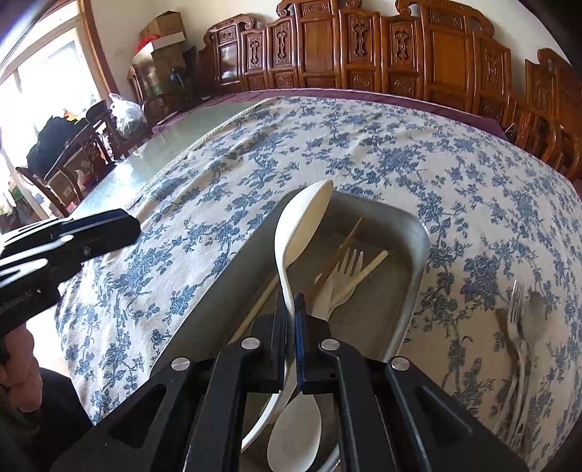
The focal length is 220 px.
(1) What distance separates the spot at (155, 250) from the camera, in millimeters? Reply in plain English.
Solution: In camera coordinates, the spot at (155, 250) has a depth of 256 mm.
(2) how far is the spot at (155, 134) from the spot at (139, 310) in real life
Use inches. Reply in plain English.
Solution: distance from the spot at (139, 310) to the spot at (155, 134) is roughly 60.4 in
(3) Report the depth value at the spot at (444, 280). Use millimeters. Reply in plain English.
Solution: From where the picture was taken, the spot at (444, 280) is about 167 mm away.
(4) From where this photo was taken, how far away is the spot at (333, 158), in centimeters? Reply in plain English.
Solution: The camera sees the spot at (333, 158) at a depth of 30.5 cm.
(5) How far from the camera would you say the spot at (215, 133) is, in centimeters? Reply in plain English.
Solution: Along the camera's viewing axis, the spot at (215, 133) is 46.9 cm out.
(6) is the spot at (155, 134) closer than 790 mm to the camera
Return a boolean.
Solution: false
